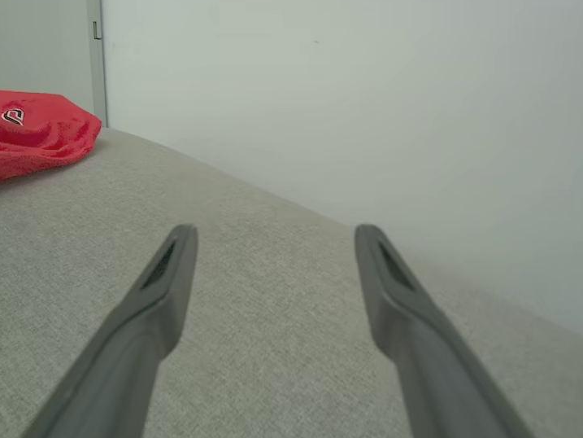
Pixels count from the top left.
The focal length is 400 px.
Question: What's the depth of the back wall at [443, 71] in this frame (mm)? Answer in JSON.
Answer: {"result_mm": 477}

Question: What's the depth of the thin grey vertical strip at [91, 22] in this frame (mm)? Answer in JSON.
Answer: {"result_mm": 807}

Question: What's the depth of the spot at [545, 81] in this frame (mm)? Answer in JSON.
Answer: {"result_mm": 424}

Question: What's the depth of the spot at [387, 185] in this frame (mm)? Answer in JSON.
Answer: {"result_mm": 557}

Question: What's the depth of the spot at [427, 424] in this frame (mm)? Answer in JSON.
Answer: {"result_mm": 66}

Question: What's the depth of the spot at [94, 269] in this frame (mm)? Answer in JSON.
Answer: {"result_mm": 263}

